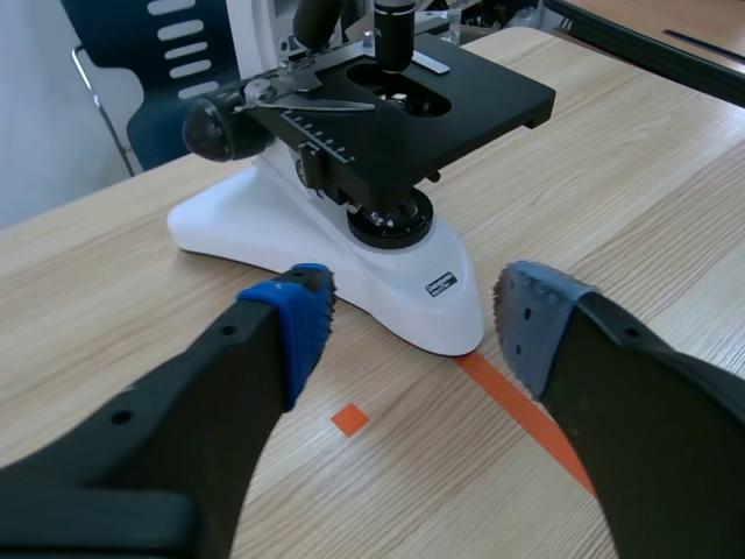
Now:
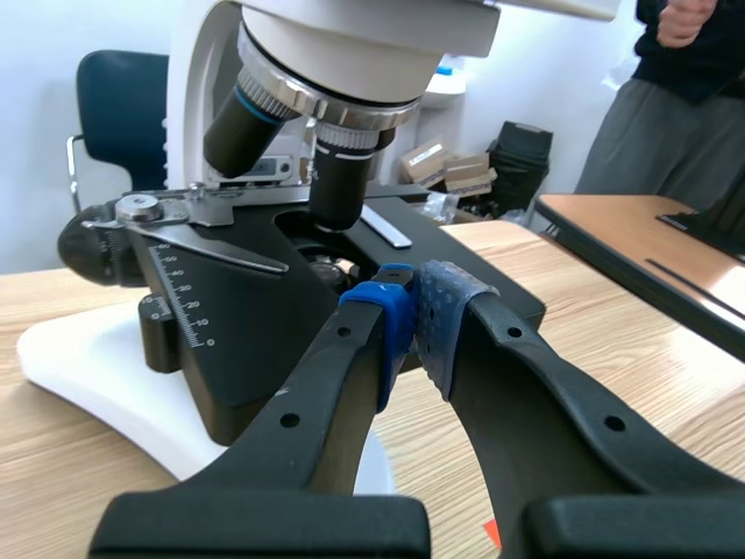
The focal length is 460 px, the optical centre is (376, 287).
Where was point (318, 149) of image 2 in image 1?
[377, 12]
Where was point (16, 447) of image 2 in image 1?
[199, 291]
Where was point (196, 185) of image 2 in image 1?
[284, 63]
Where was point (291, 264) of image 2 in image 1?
[375, 103]
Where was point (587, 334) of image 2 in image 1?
[605, 120]
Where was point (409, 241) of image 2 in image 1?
[447, 67]
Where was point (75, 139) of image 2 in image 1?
[76, 50]
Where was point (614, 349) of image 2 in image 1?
[630, 128]
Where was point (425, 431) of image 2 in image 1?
[478, 223]
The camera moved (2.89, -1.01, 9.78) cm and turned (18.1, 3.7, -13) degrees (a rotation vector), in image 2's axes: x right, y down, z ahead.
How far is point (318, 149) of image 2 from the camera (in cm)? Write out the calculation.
Match in image 1: (377, 12)
Lens distortion: small
With the camera's turn undone = (377, 12) rotated by (-18.1, -3.7, 13) degrees = (388, 185)
Shift in x = 388 - 318 = 70 px
Pixels from centre = 388 - 376 = 12 px
Depth = (focal length * move right - pixels from centre * move ahead) / shift = (460 * 2.89 - 12 * 9.78) / 70 = (1329.4 - 117.36) / 70 = 1212.04 / 70 = 17.3 cm
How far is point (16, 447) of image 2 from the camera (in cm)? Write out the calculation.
Match in image 1: (199, 291)
Lens distortion: small
With the camera's turn undone = (199, 291) rotated by (-18.1, -3.7, 13) degrees = (143, 395)
Shift in x = 143 - 16 = 127 px
Pixels from centre = 143 - 376 = -233 px
Depth = (focal length * move right - pixels from centre * move ahead) / shift = (460 * 2.89 - (-233) * 9.78) / 127 = (1329.4 - (-2278.74)) / 127 = 3608.14 / 127 = 28.4 cm
